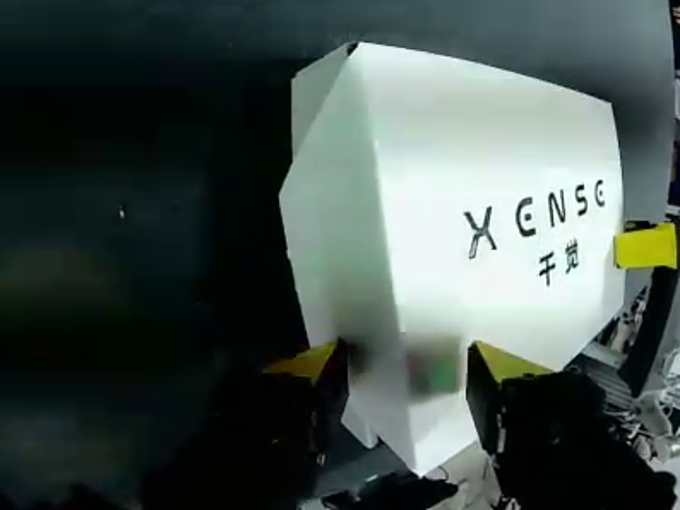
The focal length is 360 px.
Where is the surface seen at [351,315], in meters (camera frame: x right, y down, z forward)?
(0.003, 0.018, 0.109)

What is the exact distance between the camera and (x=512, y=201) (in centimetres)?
11.5

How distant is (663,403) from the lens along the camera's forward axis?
1.212 metres

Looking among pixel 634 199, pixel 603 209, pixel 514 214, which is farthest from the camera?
pixel 634 199

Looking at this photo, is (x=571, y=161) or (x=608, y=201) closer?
(x=571, y=161)

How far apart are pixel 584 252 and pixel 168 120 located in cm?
18.8

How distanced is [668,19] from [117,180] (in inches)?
31.06

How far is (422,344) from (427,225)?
0.034 metres

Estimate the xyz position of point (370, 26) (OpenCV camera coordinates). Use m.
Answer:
(0.009, -0.092, 0.125)

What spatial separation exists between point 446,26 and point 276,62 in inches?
3.41

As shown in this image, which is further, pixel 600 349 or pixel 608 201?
pixel 600 349

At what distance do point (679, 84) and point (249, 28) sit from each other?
4204 mm

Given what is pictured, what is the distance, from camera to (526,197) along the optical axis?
0.119m

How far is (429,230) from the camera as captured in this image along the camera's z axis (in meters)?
0.094

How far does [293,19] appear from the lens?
0.366 ft

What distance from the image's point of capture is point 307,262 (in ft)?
0.404

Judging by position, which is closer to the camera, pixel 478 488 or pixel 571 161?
pixel 571 161

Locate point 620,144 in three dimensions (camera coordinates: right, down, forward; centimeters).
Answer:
(27.7, -10.6, 26.8)

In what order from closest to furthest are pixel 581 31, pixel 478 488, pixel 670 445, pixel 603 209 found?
pixel 603 209, pixel 581 31, pixel 670 445, pixel 478 488

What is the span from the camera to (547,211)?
0.127 metres

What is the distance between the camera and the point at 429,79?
91mm

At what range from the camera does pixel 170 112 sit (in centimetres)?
10.3

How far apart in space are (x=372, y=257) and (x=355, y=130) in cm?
3.3
